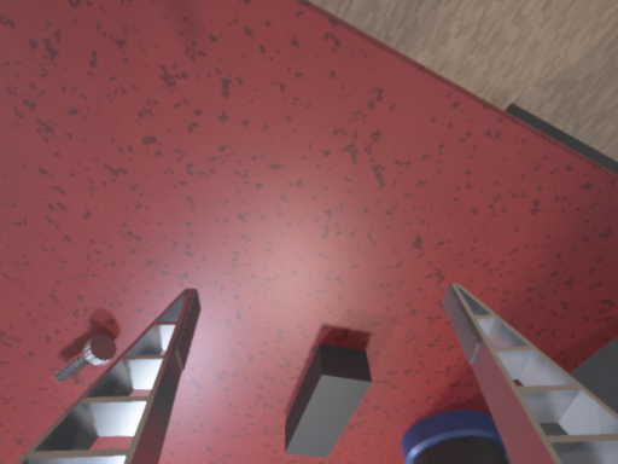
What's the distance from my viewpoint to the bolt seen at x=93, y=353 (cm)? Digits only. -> 24.4
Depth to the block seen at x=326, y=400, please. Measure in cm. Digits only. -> 26.6
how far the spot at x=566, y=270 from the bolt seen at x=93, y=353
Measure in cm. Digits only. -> 30.8
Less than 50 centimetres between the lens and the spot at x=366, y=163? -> yep
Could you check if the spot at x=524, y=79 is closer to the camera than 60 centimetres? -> nope
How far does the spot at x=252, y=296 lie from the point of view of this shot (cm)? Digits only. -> 24.5
